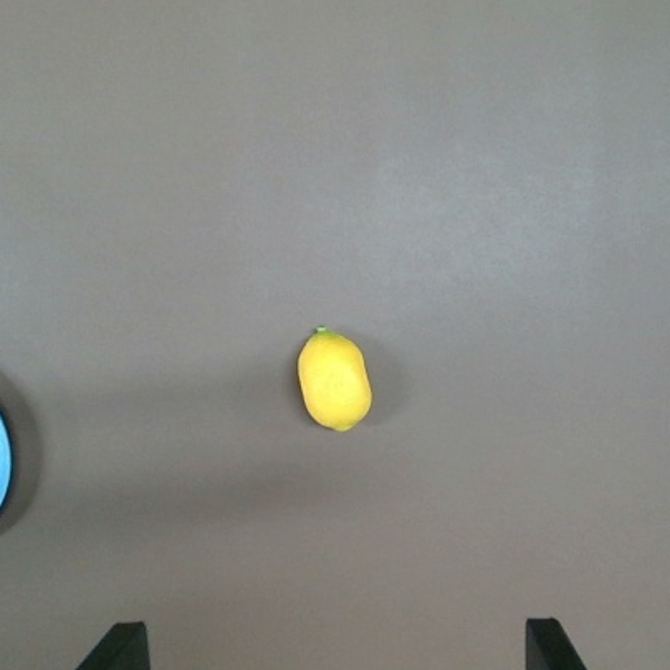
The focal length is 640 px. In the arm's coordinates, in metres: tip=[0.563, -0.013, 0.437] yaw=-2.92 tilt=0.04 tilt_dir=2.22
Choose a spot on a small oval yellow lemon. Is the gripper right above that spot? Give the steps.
Small oval yellow lemon: at (335, 384)
Going straight down, the gripper lands at: (357, 399)
Offset right in the image ≈ -0.019 m
Offset up in the image ≈ 0.014 m
Image right, in the arm's axes = (cos(yaw), sin(yaw)) = (cos(-2.92), sin(-2.92)) = (-0.976, -0.220)
Image up, in the arm's axes = (-sin(yaw), cos(yaw)) = (0.220, -0.976)
Move = offset right × image right + offset up × image up = -0.019 × (-0.976, -0.220) + 0.014 × (0.220, -0.976) = (0.022, -0.009) m
Target = tip + move = (0.563, -0.013) + (0.022, -0.009) = (0.585, -0.022) m
Length of the move = √(0.022² + (-0.009)²) = 0.024 m
Lined up (within 0.02 m)? 0.024 ≥ 0.02, so no
